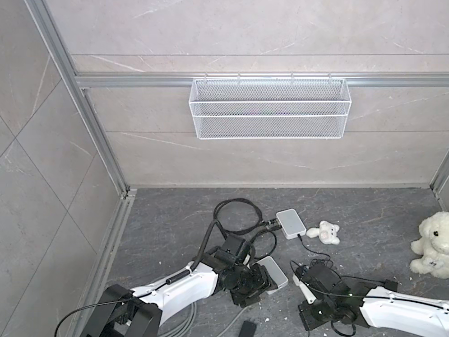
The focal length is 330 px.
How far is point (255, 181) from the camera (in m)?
1.262
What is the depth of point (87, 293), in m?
1.014
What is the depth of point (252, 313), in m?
0.920
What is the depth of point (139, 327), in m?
0.455
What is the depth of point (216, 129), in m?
0.988
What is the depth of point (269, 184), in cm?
126.6
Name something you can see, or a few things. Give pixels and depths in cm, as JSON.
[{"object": "large coiled black cable", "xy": [226, 201], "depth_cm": 117.3}, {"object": "grey cable bundle", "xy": [194, 310], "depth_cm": 91.3}, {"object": "small white plush toy", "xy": [326, 232], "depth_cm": 105.2}, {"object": "large white plush dog", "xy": [447, 246], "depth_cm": 86.9}, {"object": "white wire mesh basket", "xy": [295, 112], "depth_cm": 96.2}]
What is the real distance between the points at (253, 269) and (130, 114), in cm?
63.9
